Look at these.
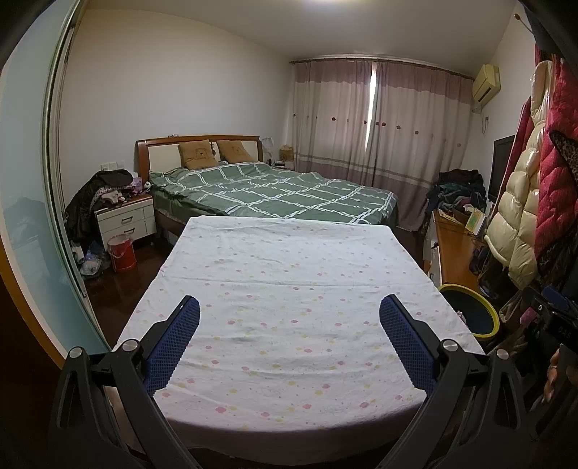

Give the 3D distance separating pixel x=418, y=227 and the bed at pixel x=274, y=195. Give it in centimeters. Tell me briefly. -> The distance is about 229 centimetres.
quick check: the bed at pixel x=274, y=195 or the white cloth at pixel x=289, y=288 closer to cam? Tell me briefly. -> The white cloth.
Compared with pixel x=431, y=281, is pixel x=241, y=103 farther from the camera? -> Yes
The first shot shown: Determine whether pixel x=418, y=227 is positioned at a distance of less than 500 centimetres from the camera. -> Yes
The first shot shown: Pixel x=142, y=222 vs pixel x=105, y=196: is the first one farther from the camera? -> Yes
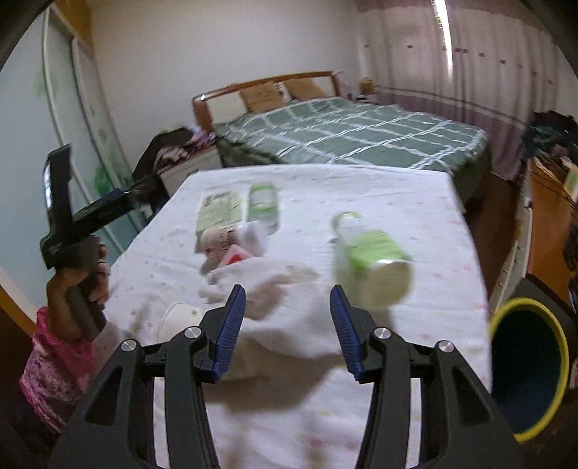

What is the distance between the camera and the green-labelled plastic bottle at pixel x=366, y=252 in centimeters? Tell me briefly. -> The depth is 17 centimetres.
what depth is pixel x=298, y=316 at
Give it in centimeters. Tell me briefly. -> Roughly 16 centimetres.
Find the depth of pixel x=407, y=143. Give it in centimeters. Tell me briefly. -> Roughly 99 centimetres from the viewpoint.
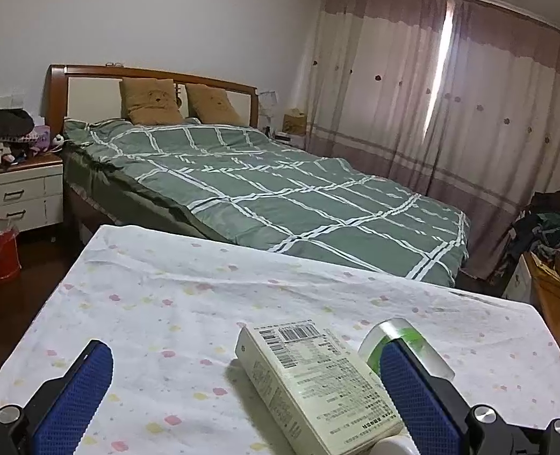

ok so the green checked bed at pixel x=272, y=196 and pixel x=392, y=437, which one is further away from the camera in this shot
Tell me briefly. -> Looks like the green checked bed at pixel x=272, y=196.
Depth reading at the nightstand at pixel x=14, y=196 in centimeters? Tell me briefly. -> That's 128 centimetres.
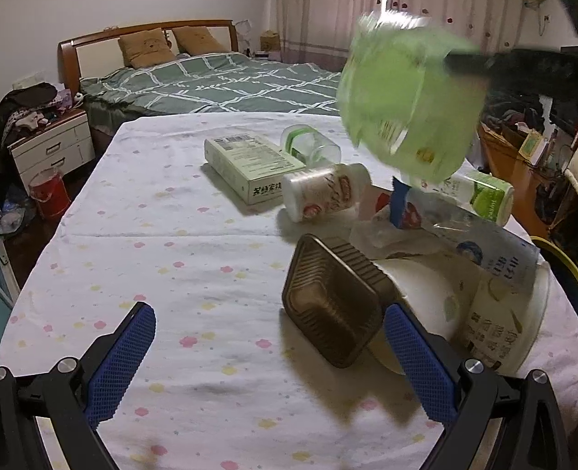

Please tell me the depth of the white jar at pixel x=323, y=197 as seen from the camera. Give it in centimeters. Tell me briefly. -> Around 26 centimetres.
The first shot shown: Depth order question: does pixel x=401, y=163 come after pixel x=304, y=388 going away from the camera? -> Yes
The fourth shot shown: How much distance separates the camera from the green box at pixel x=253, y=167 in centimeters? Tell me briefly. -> That's 29 centimetres.
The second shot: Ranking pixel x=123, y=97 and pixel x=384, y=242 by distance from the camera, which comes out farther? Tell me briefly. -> Pixel x=123, y=97 is more distant.
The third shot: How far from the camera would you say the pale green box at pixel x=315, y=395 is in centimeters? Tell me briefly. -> 18 centimetres from the camera.
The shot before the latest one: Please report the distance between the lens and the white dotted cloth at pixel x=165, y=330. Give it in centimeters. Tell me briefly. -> Depth: 24 centimetres.
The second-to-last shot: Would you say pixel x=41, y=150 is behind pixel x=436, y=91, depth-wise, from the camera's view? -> No
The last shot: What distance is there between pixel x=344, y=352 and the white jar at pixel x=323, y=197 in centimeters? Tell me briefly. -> Close to 14 centimetres.
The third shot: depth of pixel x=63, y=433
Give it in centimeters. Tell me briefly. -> Around 6 centimetres.
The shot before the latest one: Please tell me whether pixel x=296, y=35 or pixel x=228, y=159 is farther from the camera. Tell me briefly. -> Pixel x=296, y=35 is deeper.
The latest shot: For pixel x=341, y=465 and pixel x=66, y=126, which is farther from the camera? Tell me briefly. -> Pixel x=66, y=126 is deeper.
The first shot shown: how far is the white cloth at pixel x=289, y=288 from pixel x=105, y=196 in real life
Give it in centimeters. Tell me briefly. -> I'd say 184 centimetres.
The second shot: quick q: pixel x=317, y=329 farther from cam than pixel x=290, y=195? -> No
